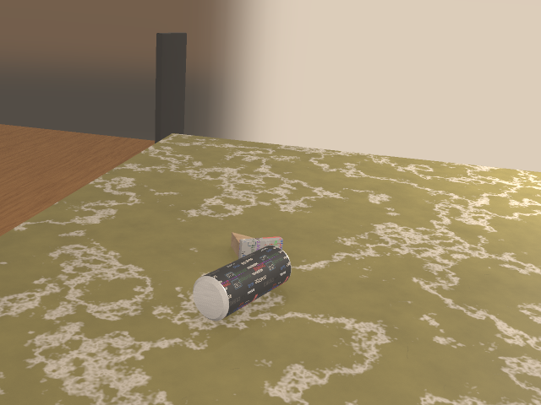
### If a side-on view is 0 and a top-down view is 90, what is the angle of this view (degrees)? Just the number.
18

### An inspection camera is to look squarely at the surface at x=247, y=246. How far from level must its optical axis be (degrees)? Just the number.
1

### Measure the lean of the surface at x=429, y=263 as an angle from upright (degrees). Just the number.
90

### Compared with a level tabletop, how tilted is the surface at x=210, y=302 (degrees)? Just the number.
90

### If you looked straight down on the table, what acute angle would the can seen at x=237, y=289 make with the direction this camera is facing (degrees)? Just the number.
34

